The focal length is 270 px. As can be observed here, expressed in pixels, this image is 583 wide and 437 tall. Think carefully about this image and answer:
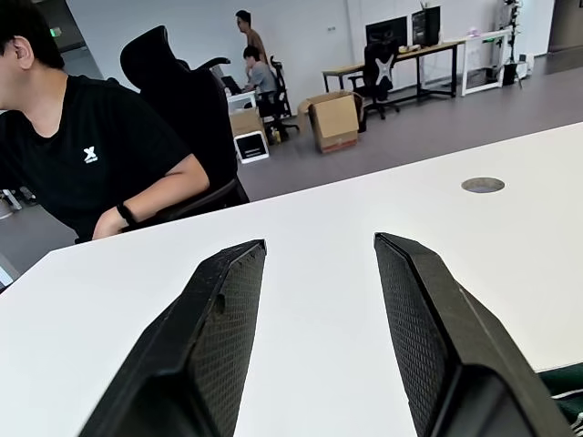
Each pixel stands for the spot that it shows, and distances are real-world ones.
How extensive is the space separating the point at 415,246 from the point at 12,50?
990 mm

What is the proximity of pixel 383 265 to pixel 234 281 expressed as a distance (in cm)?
4.9

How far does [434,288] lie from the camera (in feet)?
0.206

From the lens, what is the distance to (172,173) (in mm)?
795

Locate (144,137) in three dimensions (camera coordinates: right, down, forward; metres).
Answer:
(-0.430, -0.264, 0.763)

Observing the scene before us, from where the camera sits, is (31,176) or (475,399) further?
(31,176)

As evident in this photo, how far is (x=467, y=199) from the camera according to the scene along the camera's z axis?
41.3cm

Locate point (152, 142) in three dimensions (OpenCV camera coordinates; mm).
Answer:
(-409, -253, 767)

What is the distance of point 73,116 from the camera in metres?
0.727

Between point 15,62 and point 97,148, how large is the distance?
247 mm

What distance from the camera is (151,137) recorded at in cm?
76.6

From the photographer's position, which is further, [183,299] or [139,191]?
[139,191]

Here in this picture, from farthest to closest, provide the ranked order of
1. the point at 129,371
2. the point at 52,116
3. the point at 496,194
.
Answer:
the point at 52,116 → the point at 496,194 → the point at 129,371

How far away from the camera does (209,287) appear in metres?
0.065

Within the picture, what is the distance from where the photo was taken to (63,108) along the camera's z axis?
2.362 ft

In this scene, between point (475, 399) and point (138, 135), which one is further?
point (138, 135)

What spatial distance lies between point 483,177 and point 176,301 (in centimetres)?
51.7

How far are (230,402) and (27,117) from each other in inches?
40.26

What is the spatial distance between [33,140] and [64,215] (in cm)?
21.9

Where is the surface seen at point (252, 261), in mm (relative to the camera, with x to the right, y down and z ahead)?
(-15, 9, 88)

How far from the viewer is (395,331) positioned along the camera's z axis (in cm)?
8.3

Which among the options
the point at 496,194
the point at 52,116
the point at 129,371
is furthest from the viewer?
the point at 52,116

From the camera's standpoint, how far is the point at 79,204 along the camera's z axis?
80.1 cm
